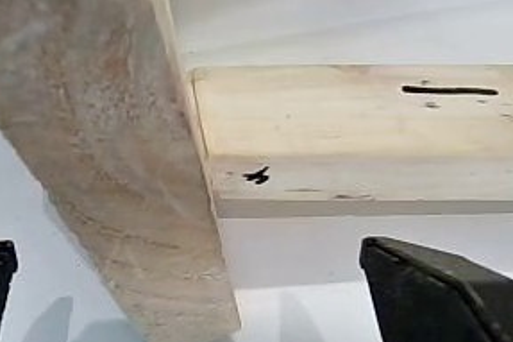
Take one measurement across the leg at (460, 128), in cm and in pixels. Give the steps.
True span ≈ 3.7 cm
Endpoints: (459, 67), (462, 208)
Span in the image = √((462 - 459)² + (208 - 67)²) = 141 px
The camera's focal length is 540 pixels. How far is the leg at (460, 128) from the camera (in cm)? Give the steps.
Distance from the camera = focal length · true span / span in the image = 540 · 3.7 / 141 = 14.2 cm
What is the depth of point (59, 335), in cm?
14.4
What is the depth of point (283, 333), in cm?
13.8
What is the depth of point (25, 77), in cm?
6.5
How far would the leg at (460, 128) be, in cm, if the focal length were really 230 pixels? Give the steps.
Distance from the camera = focal length · true span / span in the image = 230 · 3.7 / 141 = 6.0 cm
